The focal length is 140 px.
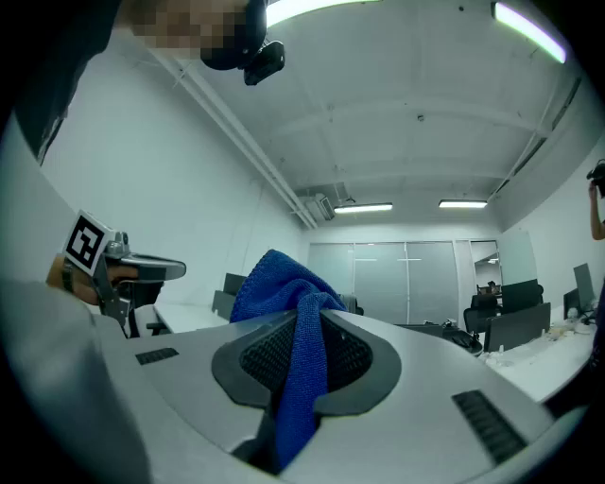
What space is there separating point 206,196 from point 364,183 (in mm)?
3114

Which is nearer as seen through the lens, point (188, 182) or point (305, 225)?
point (188, 182)

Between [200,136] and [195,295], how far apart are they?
189.8 cm

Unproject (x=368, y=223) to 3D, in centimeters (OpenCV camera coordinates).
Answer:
(146.0, -39.7, 330.4)

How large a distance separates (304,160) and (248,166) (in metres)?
1.091

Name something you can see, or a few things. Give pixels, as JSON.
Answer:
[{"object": "cloth", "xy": [295, 373]}]

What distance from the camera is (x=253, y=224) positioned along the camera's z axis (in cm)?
224.2

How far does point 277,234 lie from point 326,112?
220.7 cm

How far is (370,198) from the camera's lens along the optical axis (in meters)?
3.459

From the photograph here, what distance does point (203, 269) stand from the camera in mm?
1438

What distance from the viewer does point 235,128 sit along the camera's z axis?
134.6 cm

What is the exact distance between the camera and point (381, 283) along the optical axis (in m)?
2.753

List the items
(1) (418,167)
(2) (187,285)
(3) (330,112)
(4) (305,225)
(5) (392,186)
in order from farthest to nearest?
1. (4) (305,225)
2. (5) (392,186)
3. (1) (418,167)
4. (3) (330,112)
5. (2) (187,285)

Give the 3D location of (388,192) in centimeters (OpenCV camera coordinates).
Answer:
(198.3, -118.0, 317.9)

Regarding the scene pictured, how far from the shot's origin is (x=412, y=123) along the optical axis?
1.500 meters

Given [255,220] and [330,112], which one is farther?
[255,220]

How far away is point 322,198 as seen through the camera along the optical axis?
9.888 ft

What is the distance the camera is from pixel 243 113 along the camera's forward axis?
1626 millimetres
